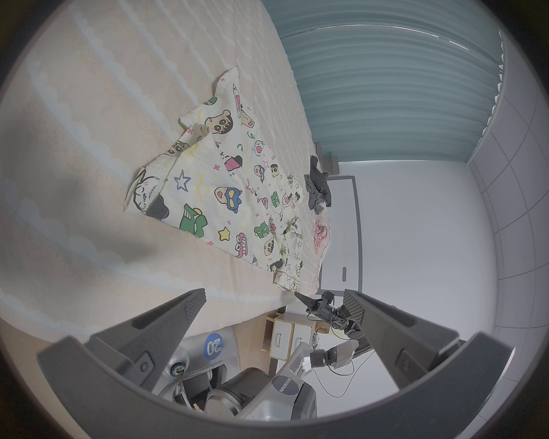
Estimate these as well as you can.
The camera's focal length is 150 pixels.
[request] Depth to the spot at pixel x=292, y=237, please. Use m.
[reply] ~0.568 m
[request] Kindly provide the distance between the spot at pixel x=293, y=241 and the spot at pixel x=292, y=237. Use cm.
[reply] ~1.9 cm
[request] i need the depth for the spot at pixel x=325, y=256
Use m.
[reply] ~1.548 m
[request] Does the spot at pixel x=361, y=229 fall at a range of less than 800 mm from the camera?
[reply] Nope
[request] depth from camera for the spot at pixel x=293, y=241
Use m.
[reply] ~0.573 m
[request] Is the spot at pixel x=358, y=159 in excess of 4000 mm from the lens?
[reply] Nope
